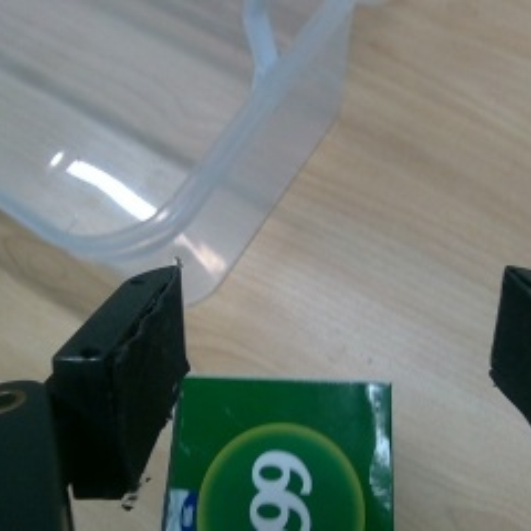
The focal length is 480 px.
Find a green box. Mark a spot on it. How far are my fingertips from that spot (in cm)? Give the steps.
Where the fingertips would meet: at (335, 293), depth ~ 11.2 cm
Green box: at (284, 443), depth ~ 15.7 cm
Forward = object depth - fingertip depth = 15.7 - 11.2 = 4.5 cm
Right of the fingertips ~ -1.3 cm
Down from the fingertips ~ 5.2 cm
Distance = sqrt(forward**2 + right**2 + down**2) = sqrt(4.5**2 + (-1.3)**2 + 5.2**2) = 7.0 cm
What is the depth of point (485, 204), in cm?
27.2
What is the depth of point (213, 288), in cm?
25.8
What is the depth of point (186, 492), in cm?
15.5
